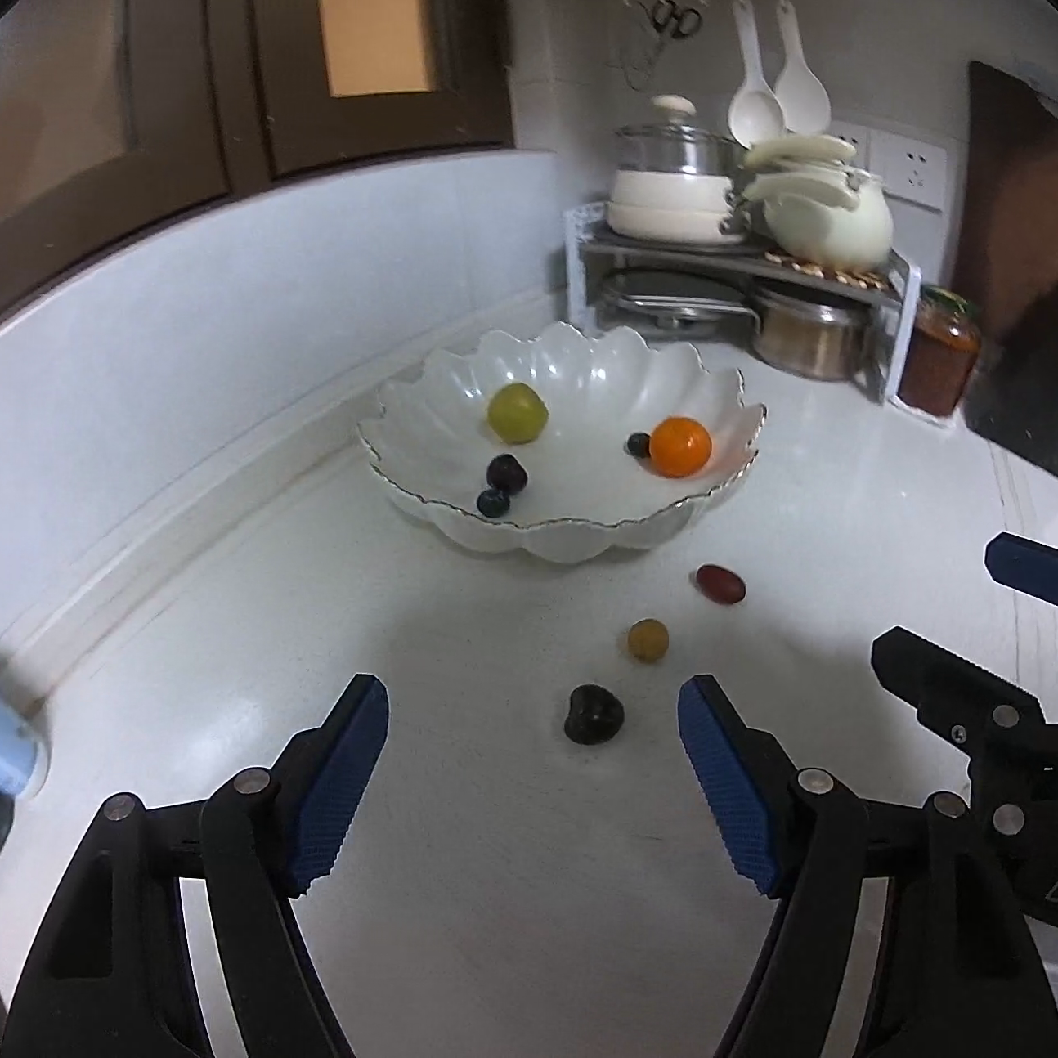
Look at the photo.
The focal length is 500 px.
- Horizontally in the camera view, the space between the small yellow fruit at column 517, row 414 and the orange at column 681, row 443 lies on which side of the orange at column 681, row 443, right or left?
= left
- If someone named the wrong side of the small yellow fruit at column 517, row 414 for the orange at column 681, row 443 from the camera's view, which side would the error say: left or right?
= left
